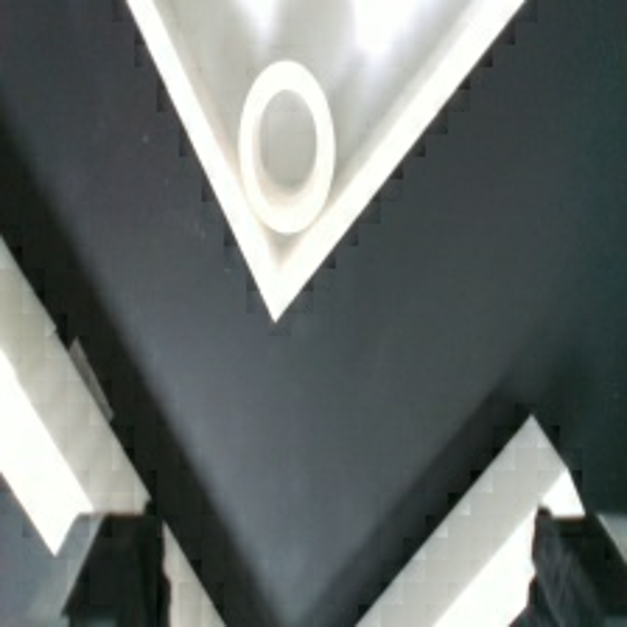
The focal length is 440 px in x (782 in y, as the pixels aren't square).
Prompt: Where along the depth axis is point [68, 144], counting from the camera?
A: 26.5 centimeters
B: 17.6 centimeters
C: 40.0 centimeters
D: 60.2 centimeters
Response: B

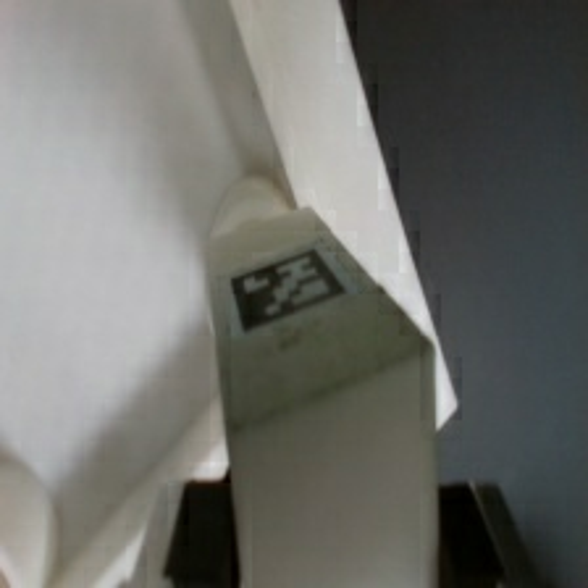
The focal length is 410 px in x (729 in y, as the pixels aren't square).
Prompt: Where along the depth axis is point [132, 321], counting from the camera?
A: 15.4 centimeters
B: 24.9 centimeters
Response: A

